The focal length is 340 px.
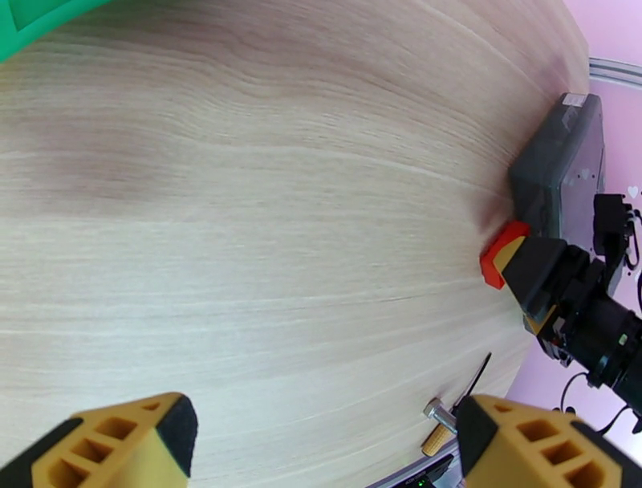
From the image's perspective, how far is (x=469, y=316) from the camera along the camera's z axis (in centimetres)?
31.3

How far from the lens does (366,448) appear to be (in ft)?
0.995

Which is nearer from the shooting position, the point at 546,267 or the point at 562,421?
the point at 562,421

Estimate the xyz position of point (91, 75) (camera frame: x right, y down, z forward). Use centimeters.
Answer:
(-9.9, -7.4, 10.0)

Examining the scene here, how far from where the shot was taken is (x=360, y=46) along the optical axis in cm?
16.1

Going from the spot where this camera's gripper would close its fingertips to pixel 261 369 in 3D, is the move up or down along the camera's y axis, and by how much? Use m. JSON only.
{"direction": "down", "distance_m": 0.026}

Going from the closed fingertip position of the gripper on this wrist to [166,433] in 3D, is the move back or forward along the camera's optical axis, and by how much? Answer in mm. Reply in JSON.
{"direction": "back", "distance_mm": 21}

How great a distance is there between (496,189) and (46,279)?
1.091ft

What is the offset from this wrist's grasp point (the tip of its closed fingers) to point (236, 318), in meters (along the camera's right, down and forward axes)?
(-0.050, -0.011, 0.087)

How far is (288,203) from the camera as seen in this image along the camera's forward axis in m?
0.172

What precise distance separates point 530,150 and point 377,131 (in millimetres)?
192

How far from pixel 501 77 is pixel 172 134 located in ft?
0.865

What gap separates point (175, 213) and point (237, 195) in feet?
0.102

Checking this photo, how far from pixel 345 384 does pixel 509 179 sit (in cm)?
23.5

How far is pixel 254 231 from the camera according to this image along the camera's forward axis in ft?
0.549

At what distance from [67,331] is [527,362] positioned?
70.6cm

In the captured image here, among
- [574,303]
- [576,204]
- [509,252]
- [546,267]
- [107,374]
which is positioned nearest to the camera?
[107,374]

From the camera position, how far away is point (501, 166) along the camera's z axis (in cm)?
26.5

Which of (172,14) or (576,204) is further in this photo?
(576,204)

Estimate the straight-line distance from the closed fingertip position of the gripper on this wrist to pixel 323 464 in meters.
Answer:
0.243

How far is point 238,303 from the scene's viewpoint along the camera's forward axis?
175mm

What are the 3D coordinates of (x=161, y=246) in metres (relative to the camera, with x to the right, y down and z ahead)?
(-0.075, -0.002, 0.144)

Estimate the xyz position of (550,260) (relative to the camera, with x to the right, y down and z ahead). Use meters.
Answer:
(0.162, 0.007, 0.198)

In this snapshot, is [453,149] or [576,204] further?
[576,204]

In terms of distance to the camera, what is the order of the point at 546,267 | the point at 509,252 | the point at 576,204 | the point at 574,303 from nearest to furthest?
the point at 574,303 < the point at 546,267 < the point at 509,252 < the point at 576,204

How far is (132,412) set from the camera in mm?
72

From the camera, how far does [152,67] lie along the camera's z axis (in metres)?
0.114
